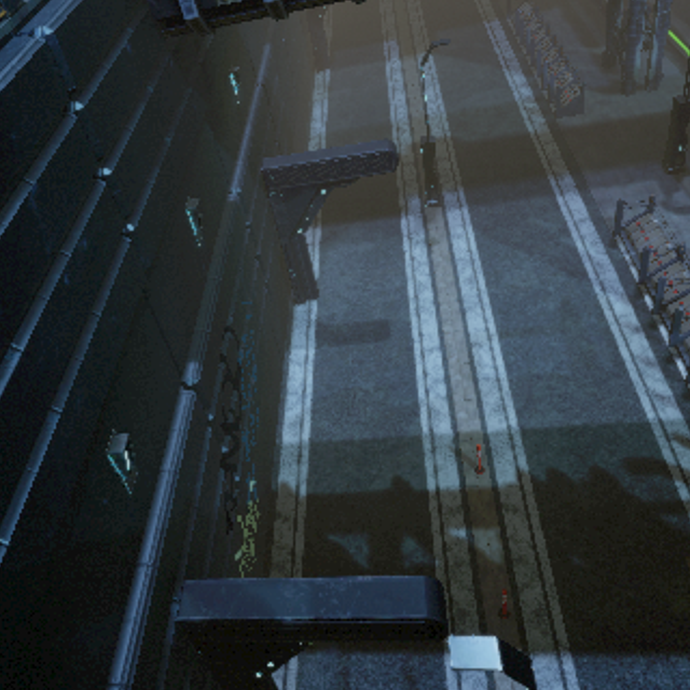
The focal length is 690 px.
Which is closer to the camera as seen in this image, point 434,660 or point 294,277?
point 434,660

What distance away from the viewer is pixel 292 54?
86.3 ft

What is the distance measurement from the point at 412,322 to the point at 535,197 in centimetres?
702

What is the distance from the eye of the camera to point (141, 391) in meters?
9.59

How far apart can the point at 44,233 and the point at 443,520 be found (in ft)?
37.6

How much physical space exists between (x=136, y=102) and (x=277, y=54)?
14158mm

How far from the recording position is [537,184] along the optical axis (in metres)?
24.3

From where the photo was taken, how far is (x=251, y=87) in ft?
62.4

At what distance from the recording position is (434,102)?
2980 cm

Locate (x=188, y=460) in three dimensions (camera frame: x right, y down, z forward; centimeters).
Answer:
(-249, 177, 1071)

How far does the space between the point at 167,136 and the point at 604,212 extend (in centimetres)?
1590

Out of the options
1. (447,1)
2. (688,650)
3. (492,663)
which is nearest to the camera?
(492,663)

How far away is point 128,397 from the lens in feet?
30.0

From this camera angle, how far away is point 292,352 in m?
20.2

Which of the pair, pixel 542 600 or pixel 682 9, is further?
pixel 682 9

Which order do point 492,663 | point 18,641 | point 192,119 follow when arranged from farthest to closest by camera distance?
point 192,119, point 492,663, point 18,641

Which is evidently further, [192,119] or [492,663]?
[192,119]

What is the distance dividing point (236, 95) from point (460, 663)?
45.6ft

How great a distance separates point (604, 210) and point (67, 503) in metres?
20.0

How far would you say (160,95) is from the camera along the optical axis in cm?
1081

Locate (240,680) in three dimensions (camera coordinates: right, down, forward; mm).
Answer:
(-1693, 5128, 10980)

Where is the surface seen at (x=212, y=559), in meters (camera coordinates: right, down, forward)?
(-2.24, 3.48, 11.44)

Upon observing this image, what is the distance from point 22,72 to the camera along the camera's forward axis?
21.8 ft
